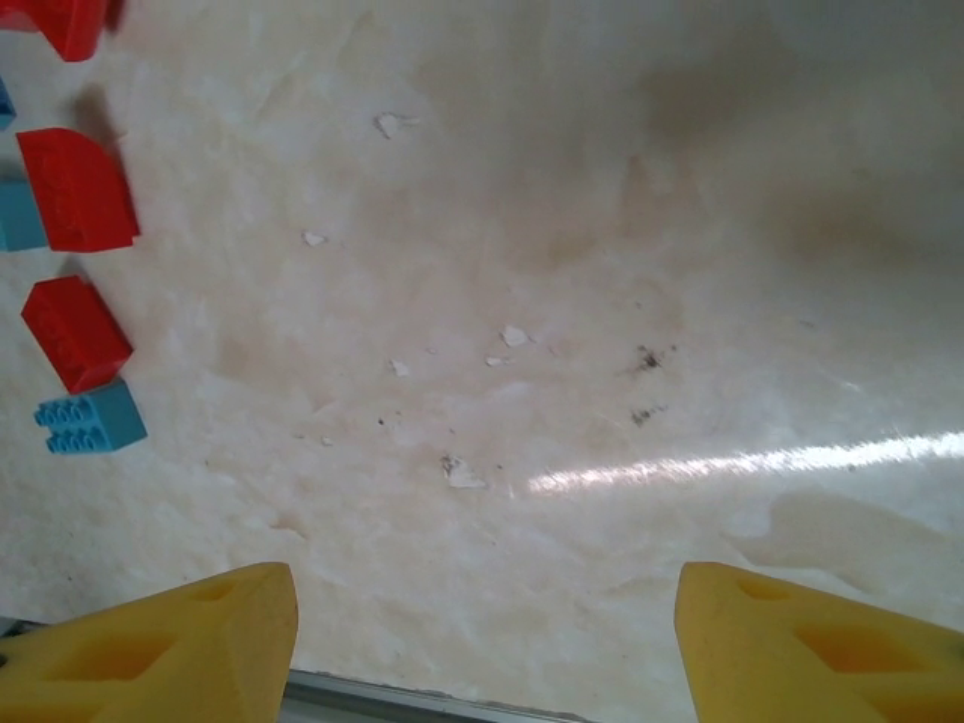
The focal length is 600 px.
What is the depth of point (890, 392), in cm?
13.2
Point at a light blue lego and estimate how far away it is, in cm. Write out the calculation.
Position in the image: (95, 422)
Opposite edges: (81, 396), (99, 452)
Size in the image = √((99 − 81)² + (452 − 396)²) = 59 px
True size ≈ 3.0 cm
Distance = focal length × true size / size in the image = 600 × 3.0 / 59 = 30.5 cm
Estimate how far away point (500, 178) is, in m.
0.163
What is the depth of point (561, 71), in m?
0.146
